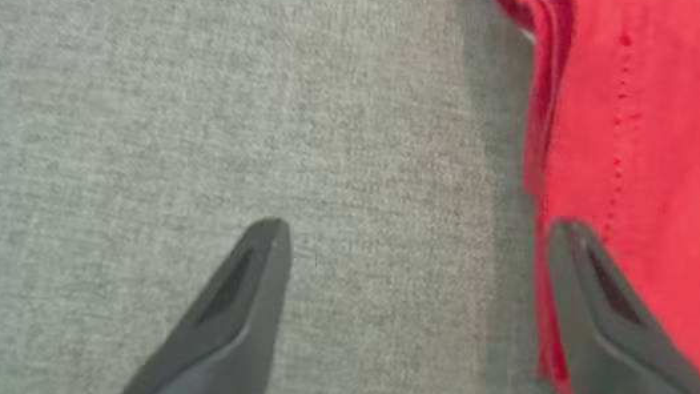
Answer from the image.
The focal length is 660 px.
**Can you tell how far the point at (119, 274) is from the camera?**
Roughly 116 mm

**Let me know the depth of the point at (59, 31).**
Roughly 133 mm

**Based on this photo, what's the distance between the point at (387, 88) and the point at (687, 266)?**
Roughly 68 mm

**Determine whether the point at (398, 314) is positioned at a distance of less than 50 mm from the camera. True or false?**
False

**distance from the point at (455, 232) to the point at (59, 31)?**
Roughly 88 mm

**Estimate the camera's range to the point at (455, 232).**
Roughly 124 mm

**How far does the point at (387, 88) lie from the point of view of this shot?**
Roughly 135 mm

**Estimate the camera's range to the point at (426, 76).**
Roughly 137 mm

